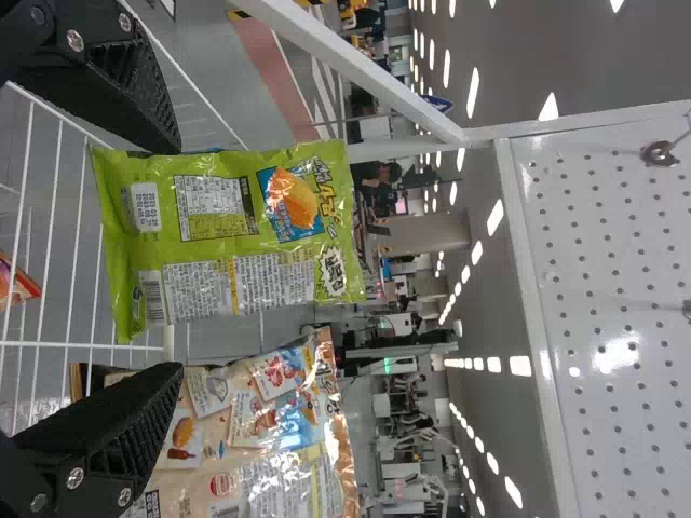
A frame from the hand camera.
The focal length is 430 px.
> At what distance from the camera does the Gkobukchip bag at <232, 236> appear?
36.6cm
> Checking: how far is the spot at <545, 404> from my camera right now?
35.4cm
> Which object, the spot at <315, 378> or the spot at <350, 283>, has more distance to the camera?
the spot at <350, 283>
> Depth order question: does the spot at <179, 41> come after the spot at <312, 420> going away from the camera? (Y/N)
Y
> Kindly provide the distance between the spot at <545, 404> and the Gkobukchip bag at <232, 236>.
30.0cm
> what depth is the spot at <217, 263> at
36.1cm
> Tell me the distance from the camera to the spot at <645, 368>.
34.9cm
